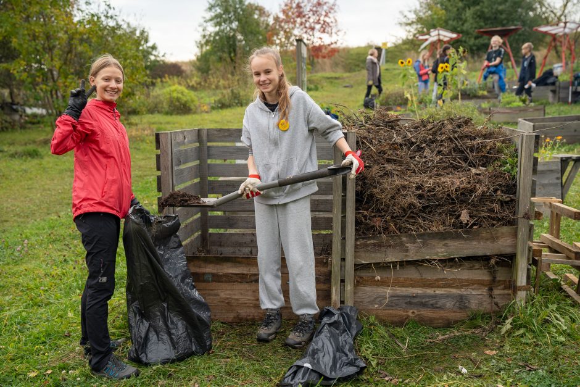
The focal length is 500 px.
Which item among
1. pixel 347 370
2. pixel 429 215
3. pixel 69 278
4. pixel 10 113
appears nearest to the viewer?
pixel 347 370

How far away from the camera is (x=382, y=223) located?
3.61 meters

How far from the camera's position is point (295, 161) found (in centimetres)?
334

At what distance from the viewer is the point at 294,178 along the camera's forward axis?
317cm

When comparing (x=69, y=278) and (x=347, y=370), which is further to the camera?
(x=69, y=278)

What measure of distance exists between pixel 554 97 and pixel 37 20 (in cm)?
1455

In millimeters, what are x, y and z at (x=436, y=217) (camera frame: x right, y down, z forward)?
(1052, 173, 3578)

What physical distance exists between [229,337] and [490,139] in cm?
251

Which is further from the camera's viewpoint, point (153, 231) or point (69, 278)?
point (69, 278)

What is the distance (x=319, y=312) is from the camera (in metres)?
3.72

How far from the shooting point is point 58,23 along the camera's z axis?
12.9 m

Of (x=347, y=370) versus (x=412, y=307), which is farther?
(x=412, y=307)

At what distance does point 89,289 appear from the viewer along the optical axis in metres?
3.11

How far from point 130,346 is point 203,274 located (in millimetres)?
706

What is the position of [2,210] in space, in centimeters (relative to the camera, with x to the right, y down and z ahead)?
(-443, 27, 767)

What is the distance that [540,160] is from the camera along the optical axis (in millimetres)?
6102

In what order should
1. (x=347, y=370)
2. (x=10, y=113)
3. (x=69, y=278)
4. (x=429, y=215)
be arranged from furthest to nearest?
(x=10, y=113), (x=69, y=278), (x=429, y=215), (x=347, y=370)

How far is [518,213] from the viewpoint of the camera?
3551 mm

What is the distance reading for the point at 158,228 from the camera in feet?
11.0

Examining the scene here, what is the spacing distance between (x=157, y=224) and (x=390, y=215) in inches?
64.3

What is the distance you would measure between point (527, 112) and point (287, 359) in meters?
9.39

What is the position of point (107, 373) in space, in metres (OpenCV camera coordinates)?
(-1.15, 1.13, 3.12)

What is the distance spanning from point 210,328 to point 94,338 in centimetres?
75
